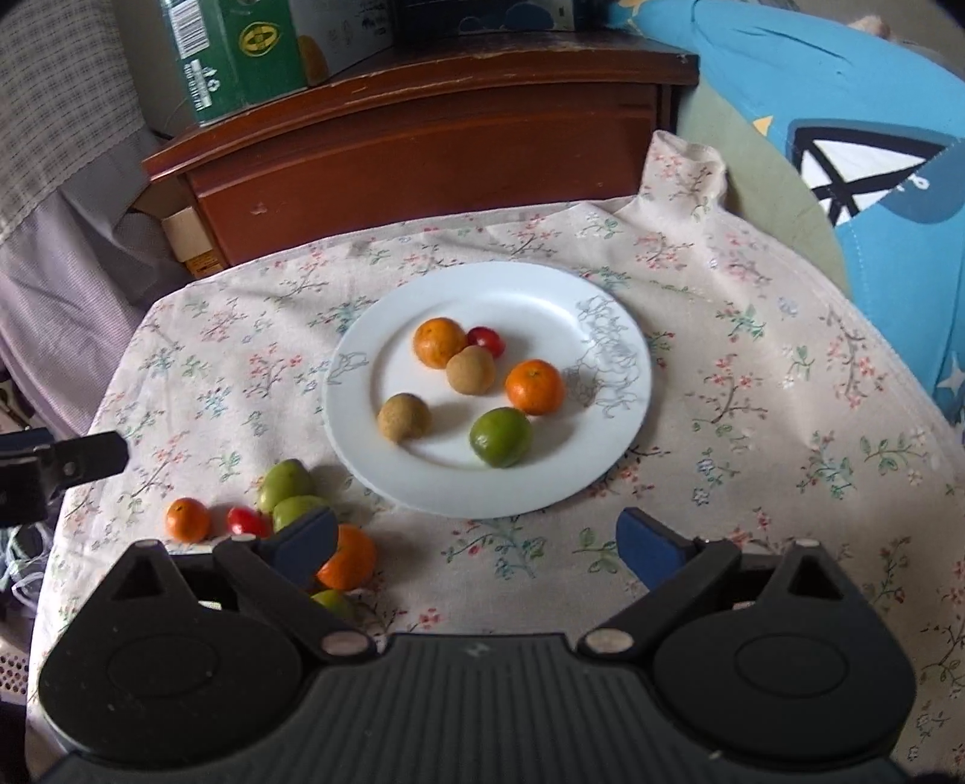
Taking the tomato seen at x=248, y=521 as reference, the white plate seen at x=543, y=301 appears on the right side in the photo.
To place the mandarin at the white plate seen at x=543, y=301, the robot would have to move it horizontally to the right in the image.
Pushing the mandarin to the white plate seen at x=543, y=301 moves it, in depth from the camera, farther
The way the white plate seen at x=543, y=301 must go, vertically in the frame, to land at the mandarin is down.
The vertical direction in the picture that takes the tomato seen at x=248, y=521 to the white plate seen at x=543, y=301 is up.
